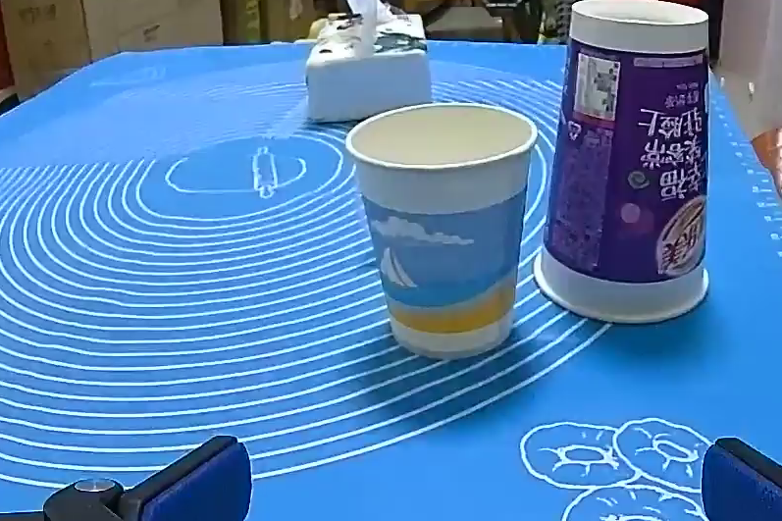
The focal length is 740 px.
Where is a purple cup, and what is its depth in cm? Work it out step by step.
Position in the image: (628, 167)
Edge pixels: (554, 159), (708, 161)
Size in the image = sqrt((708 - 554)**2 + (161 - 159)**2) = 154 px
Real size ~ 6.4 cm
Depth = focal length * real size / size in the image = 740 * 6.4 / 154 = 30.8 cm
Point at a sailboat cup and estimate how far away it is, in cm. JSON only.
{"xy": [446, 231], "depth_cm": 25.4}
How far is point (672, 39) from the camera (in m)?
0.260
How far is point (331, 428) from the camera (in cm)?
25.5
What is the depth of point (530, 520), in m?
0.219
